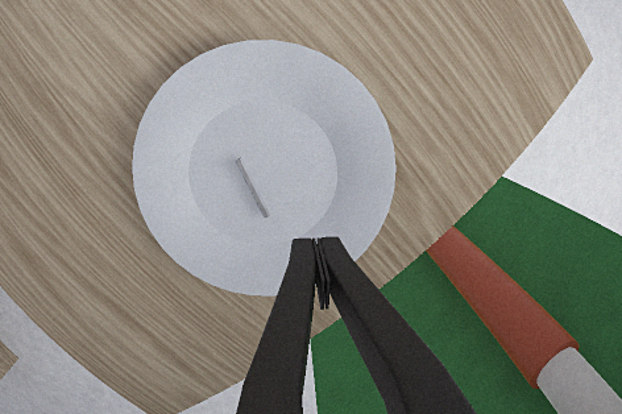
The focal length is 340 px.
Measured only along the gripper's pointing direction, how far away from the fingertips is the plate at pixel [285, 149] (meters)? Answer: 0.115 m
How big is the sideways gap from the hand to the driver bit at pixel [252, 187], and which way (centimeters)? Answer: left: 3.6 cm
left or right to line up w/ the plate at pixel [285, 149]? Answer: left
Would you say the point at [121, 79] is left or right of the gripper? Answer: left
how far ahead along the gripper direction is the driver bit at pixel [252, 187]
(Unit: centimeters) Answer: 10.9 cm
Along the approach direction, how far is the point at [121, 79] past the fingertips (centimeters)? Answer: 12.2 cm
